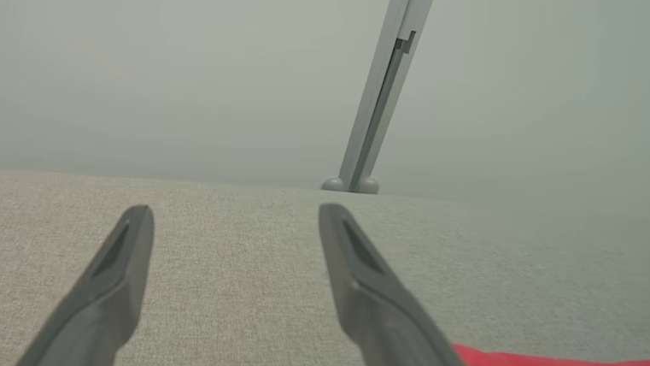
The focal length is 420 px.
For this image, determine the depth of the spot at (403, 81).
743 millimeters.
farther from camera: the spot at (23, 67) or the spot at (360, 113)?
The spot at (360, 113).
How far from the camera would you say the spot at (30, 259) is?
249 millimeters.
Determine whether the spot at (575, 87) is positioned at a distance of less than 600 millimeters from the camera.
No.
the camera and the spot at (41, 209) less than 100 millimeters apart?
No.
